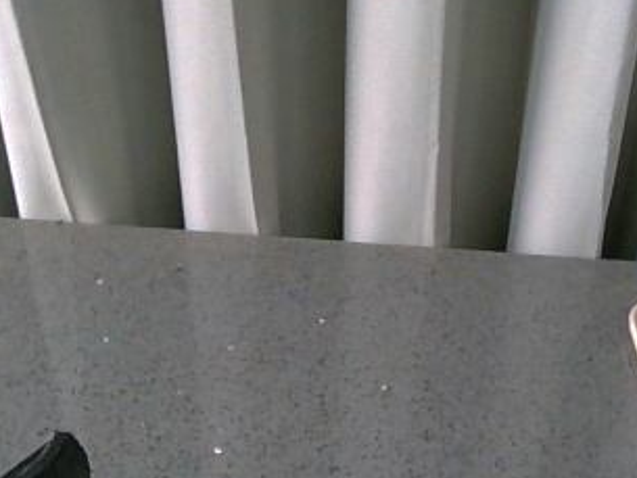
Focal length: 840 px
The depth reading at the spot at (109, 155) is 677 mm.
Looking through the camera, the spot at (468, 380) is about 507 mm away.
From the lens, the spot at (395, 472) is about 436 mm away.
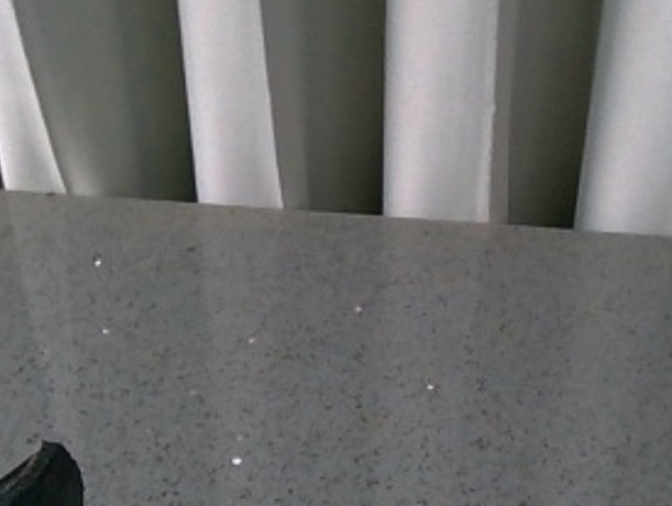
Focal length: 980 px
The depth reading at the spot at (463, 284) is 595 mm.
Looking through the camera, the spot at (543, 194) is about 677 mm away.
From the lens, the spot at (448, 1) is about 573 mm away.
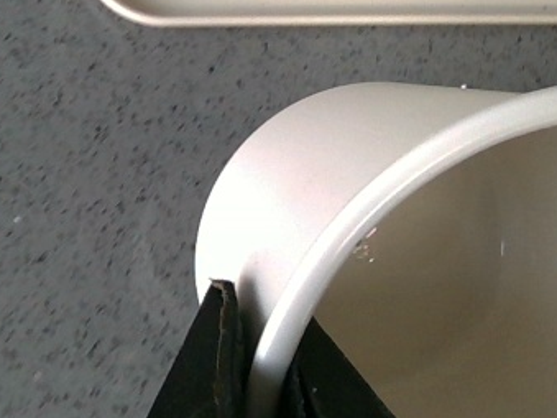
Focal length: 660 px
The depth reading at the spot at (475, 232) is 183 mm.
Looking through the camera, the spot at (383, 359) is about 178 mm away.
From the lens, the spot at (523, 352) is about 167 mm away.
